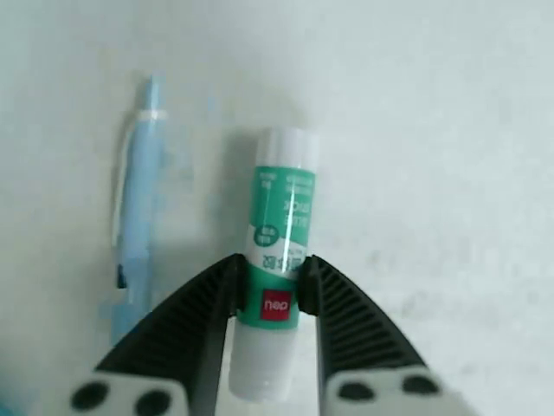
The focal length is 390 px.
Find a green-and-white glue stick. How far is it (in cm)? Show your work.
Location: (283, 184)
Edges: (248, 261), (298, 267)
Size in the image = sqrt((298 - 248)^2 + (267 - 261)^2) = 50 px
Physical size: about 1.8 cm
Distance from the camera = focal length * physical size / size in the image = 390 * 1.8 / 50 = 14.0 cm
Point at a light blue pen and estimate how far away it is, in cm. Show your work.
Location: (133, 218)
Edges: (116, 208), (153, 211)
Size in the image = sqrt((153 - 116)^2 + (211 - 208)^2) = 37 px
Physical size: about 1.6 cm
Distance from the camera = focal length * physical size / size in the image = 390 * 1.6 / 37 = 16.9 cm
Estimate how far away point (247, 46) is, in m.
0.163
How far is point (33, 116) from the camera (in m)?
0.170
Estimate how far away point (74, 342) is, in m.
0.185
